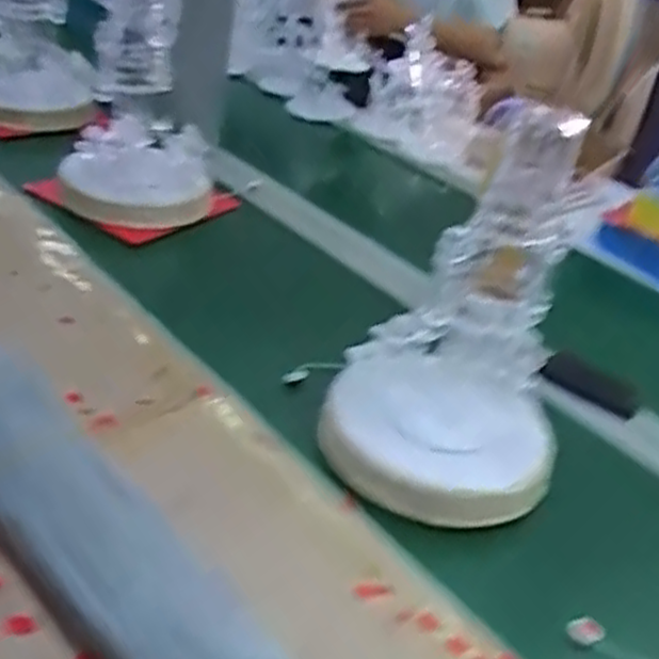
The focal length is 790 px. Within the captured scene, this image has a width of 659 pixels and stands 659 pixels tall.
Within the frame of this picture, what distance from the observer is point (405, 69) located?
1.495 m

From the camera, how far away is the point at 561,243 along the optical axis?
26.07 inches

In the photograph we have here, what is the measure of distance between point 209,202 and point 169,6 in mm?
273

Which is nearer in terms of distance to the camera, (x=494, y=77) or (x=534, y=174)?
(x=534, y=174)

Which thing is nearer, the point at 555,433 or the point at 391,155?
the point at 555,433

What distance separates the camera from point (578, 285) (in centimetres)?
125.3

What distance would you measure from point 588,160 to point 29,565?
1803mm

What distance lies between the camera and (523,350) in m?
0.764

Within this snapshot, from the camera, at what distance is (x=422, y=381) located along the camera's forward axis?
28.98 inches

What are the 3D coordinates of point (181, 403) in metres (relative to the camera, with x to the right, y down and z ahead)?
(-0.143, 0.072, 0.755)

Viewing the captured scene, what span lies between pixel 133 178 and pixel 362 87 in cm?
69.4

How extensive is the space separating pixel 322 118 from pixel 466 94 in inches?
11.45

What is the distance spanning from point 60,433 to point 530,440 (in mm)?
428

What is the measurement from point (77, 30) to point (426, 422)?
1.154 meters

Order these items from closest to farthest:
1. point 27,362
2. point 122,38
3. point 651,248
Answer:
1. point 27,362
2. point 122,38
3. point 651,248

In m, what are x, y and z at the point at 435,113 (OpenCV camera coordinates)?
(0.199, -0.408, 1.499)

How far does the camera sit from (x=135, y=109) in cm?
102.7

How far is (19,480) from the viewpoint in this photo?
2.067 ft

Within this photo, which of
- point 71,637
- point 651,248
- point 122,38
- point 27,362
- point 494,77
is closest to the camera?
point 71,637

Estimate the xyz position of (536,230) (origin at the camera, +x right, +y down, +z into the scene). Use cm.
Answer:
(16.4, -7.8, 63.4)

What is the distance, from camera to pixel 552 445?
2.436 feet

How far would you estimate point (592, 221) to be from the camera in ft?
4.098

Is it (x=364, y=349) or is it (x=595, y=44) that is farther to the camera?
(x=595, y=44)
